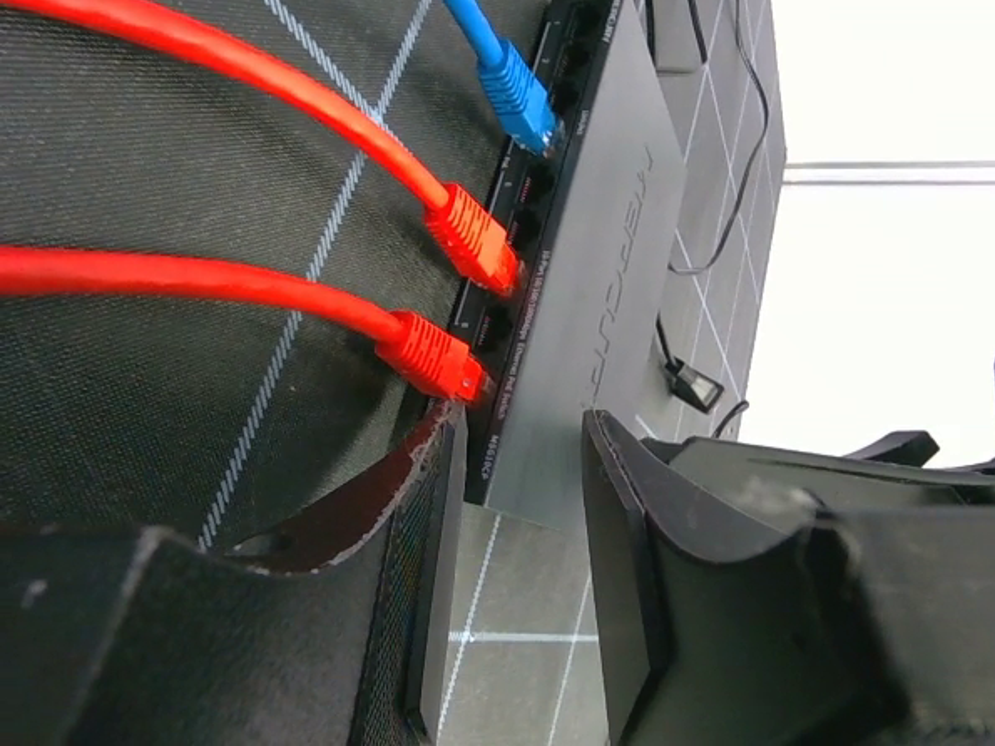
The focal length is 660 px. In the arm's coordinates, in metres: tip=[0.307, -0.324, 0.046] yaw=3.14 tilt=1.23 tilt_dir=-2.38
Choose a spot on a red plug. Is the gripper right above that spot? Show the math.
Red plug: at (465, 231)
Where the gripper would land: (396, 411)
Offset right in the picture ≈ 0.004 m
Offset up in the picture ≈ 0.044 m
Picture right, in the arm's axes = (cos(yaw), sin(yaw)) = (cos(3.14), sin(3.14)) = (-1.000, 0.002)
Picture up, in the arm's axes = (-sin(yaw), cos(yaw)) = (-0.002, -1.000)
Move = offset right × picture right + offset up × picture up = 0.004 × (-1.000, 0.002) + 0.044 × (-0.002, -1.000) = (-0.004, -0.044) m
Target = tip + move = (0.307, -0.324) + (-0.004, -0.044) = (0.303, -0.368) m
Length of the move = √((-0.004)² + (-0.044)²) = 0.044 m
Lined up (within 0.02 m)? 0.044 ≥ 0.02, so no
